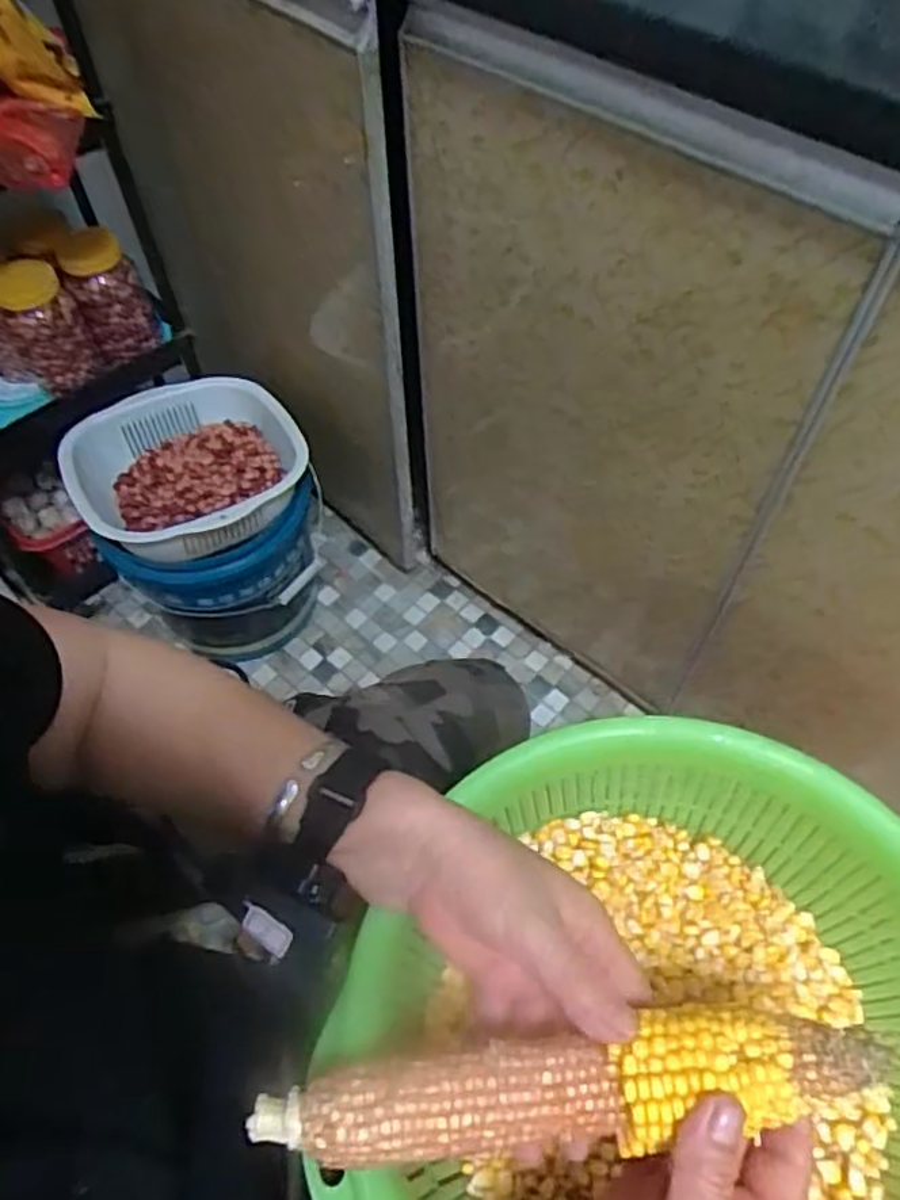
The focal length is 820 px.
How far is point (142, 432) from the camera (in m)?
0.953
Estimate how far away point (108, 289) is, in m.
0.962
